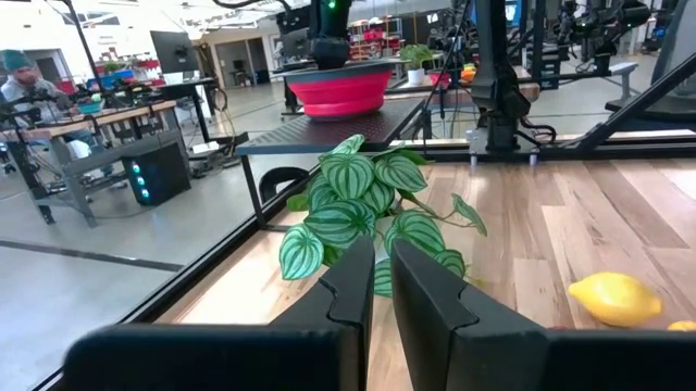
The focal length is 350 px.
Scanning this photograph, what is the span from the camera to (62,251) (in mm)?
2754

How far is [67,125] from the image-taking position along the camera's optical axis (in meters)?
2.758

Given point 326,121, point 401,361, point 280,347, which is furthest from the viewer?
point 326,121

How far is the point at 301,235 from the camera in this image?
36.4 cm

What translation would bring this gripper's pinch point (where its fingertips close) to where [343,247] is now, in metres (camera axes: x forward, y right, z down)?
(0.238, -0.017, 0.029)

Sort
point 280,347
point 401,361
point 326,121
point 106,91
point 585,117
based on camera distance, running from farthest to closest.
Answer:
point 106,91
point 585,117
point 326,121
point 401,361
point 280,347

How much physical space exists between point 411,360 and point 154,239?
3094 mm

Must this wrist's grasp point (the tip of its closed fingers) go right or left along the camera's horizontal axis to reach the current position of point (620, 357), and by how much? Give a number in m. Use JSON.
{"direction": "right", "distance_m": 0.017}

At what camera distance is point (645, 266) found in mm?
361

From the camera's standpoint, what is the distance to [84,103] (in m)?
3.160

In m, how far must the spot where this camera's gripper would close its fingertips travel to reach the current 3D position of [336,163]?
0.275

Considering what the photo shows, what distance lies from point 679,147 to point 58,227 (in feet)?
13.890

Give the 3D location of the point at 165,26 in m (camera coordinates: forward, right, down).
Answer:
(4.133, -2.185, -2.041)

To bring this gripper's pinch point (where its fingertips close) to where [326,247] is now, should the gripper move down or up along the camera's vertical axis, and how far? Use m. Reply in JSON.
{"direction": "down", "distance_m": 0.030}

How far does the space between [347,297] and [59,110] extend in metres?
3.953

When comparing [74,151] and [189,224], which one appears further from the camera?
[74,151]

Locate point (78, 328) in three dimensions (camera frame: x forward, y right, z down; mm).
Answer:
(1815, -1414, 678)

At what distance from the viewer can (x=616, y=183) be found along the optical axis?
0.552 m

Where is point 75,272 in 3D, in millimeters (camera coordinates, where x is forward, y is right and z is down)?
(2410, -1900, 508)

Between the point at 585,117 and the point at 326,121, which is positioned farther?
the point at 585,117

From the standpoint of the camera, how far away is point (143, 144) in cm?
353.3

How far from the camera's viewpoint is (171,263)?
2357 millimetres

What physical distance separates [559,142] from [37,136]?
11.694ft

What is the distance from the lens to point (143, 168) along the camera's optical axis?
3.361 metres

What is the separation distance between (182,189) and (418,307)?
13.399ft

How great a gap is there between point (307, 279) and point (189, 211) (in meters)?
3.160

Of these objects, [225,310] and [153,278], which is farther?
[153,278]
